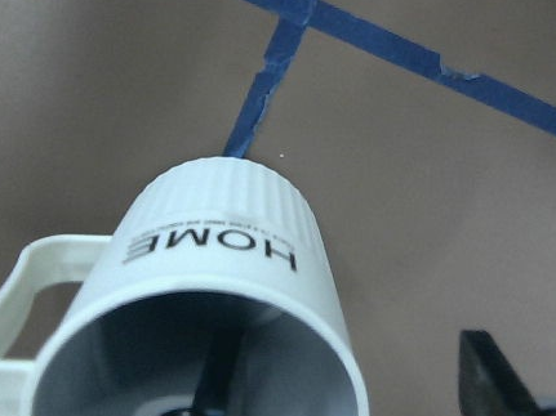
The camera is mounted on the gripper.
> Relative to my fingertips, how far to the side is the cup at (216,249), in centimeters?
left: 3.4 centimeters
